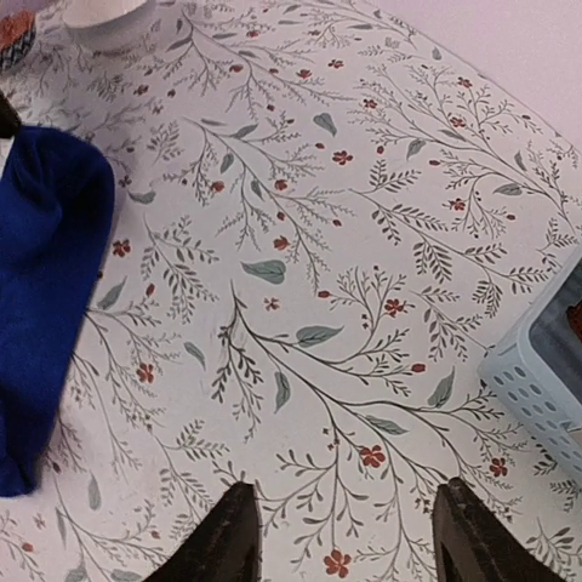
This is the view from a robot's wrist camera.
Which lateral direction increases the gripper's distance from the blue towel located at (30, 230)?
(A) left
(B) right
B

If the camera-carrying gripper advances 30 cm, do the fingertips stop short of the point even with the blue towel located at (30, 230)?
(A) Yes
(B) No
B

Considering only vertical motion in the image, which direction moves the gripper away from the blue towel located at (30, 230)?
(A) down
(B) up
A

